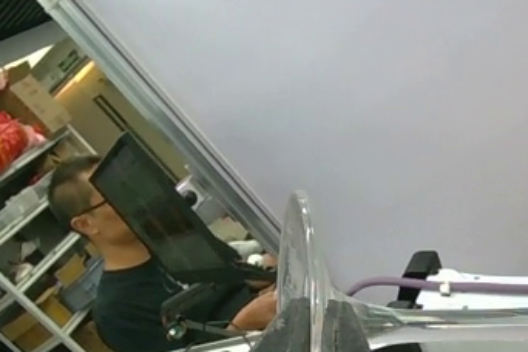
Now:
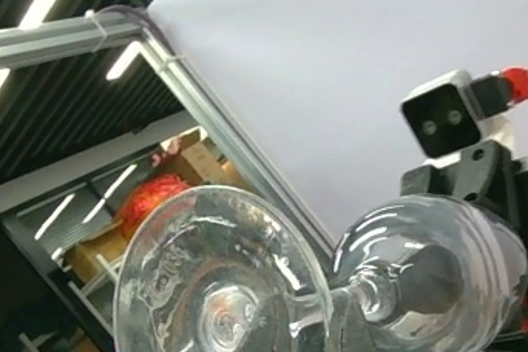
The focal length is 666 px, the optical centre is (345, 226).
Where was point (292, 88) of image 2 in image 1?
[202, 29]
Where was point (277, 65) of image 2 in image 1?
[184, 4]
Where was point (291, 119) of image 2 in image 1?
[200, 62]
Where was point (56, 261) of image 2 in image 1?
out of view
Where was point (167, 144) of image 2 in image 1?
out of view
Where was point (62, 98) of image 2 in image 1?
out of view
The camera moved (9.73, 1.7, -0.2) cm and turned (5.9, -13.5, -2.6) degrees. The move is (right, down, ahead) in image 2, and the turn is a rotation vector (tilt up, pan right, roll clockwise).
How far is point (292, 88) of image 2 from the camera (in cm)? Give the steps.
In image 1: (202, 29)
Lens distortion: small
With the camera's turn undone = (202, 29) rotated by (-5.9, 13.5, 2.6) degrees = (370, 103)
Shift in x = 370 - 292 = 78 px
Pixels from centre = 370 - 345 = 25 px
Depth = (focal length · move right - pixels from centre · move ahead) / shift = (666 · 9.73 - 25 · (-0.2)) / 78 = (6480.18 - (-5)) / 78 = 6485.18 / 78 = 83.1 cm
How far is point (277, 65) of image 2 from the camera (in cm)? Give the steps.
In image 1: (184, 4)
Lens distortion: small
With the camera's turn undone = (184, 4) rotated by (-5.9, 13.5, 2.6) degrees = (354, 80)
Shift in x = 354 - 277 = 77 px
Pixels from centre = 354 - 345 = 9 px
Depth = (focal length · move right - pixels from centre · move ahead) / shift = (666 · 9.73 - 9 · (-0.2)) / 77 = (6480.18 - (-1.8)) / 77 = 6481.98 / 77 = 84.2 cm
